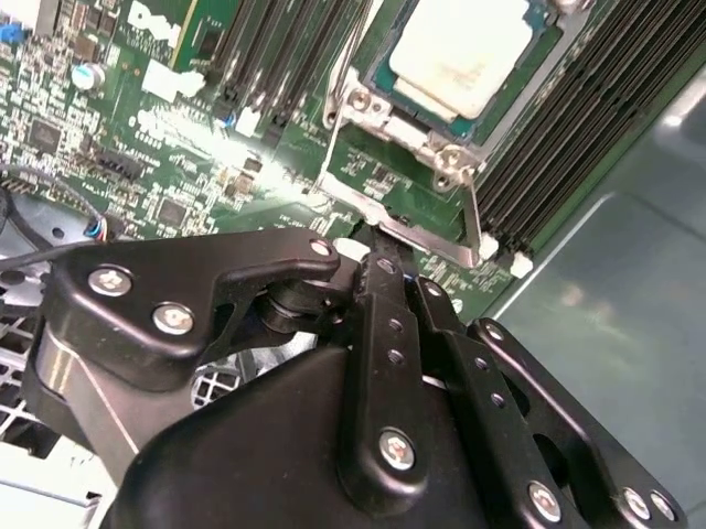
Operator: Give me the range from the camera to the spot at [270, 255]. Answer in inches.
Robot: 4.0in.
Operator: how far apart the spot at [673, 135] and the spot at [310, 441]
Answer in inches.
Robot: 7.7in.
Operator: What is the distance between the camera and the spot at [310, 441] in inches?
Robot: 2.5in.
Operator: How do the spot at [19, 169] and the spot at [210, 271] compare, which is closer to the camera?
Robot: The spot at [210, 271].
